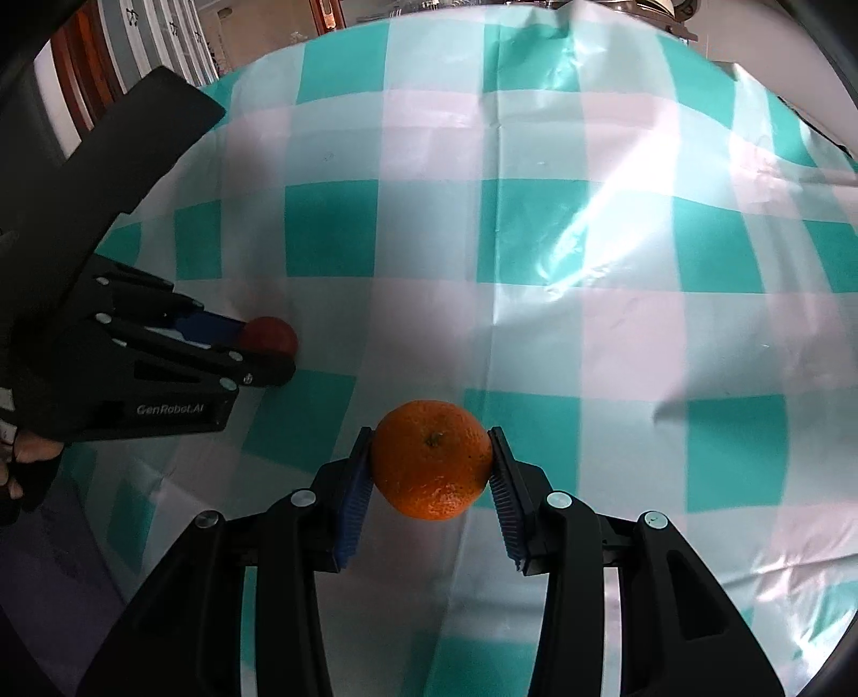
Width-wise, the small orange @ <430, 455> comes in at 39 mm.
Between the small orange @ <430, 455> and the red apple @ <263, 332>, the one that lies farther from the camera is the red apple.
